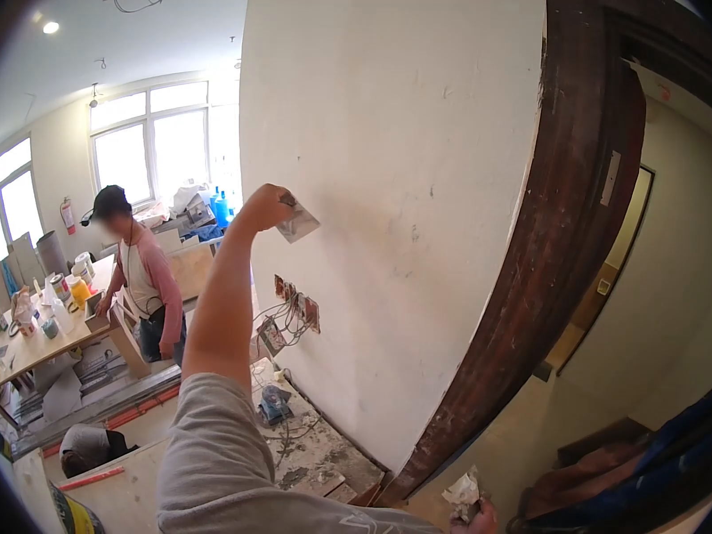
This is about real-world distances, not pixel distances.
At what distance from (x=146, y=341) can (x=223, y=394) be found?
1589mm

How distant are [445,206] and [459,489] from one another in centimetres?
48.6

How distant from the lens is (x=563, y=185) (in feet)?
0.696

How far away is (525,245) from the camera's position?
10.53 inches

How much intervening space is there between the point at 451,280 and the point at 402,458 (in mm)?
652

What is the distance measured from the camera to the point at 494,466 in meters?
1.377

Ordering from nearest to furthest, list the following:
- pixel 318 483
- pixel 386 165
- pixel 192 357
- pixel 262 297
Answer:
pixel 192 357, pixel 386 165, pixel 318 483, pixel 262 297

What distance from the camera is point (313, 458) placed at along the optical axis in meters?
0.792

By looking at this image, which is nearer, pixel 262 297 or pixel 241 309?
pixel 241 309

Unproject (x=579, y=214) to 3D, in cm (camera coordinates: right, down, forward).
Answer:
(23.4, -5.6, 21.1)

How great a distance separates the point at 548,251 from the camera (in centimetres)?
24.8

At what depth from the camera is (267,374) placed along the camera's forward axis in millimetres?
1102

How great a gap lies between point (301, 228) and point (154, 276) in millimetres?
1020

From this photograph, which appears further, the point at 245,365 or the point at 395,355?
the point at 395,355

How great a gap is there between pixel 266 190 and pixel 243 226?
82 millimetres

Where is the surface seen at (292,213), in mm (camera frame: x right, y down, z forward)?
(-118, -99, 490)

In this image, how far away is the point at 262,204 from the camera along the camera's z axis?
0.434m

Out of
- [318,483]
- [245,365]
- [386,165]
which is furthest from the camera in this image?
[318,483]

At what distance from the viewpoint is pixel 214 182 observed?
10.059 feet

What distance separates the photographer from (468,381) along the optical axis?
1.295 feet

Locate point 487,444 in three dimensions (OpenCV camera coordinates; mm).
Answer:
(999, 1372, 1597)

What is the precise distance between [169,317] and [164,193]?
2.265m

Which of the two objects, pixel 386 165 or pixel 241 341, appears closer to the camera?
pixel 241 341
